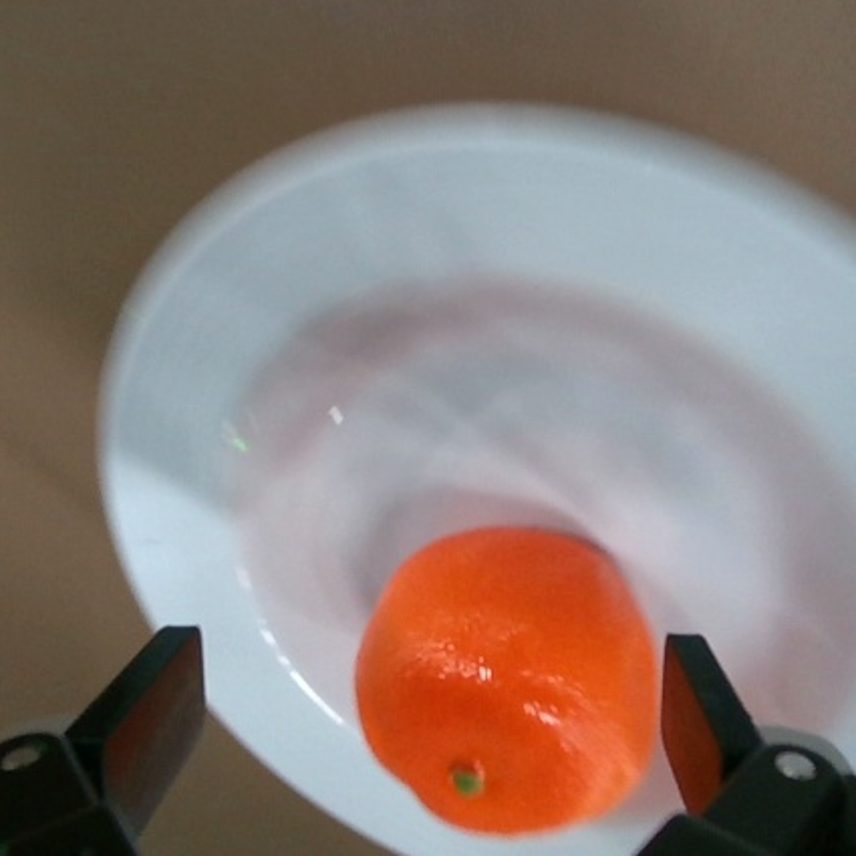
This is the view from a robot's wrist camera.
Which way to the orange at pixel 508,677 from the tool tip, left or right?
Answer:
right
